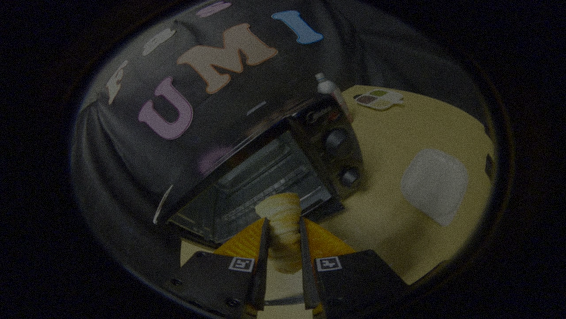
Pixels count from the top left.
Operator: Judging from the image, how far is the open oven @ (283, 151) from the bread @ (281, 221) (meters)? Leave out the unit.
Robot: 0.270
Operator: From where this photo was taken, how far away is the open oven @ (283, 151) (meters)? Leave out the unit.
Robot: 0.376
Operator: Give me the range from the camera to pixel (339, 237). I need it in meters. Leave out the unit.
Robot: 0.199
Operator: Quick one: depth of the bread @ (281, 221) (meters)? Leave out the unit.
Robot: 0.127
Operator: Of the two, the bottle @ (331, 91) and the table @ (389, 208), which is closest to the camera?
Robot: table
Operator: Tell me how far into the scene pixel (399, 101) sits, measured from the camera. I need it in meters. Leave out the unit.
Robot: 0.329
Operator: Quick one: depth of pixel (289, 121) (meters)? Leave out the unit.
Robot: 0.133
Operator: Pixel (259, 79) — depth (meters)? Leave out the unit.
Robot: 0.506
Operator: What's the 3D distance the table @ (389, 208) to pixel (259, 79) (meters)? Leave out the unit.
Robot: 0.657
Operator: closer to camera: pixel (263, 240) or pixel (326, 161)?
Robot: pixel (263, 240)
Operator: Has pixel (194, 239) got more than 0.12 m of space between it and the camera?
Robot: Yes
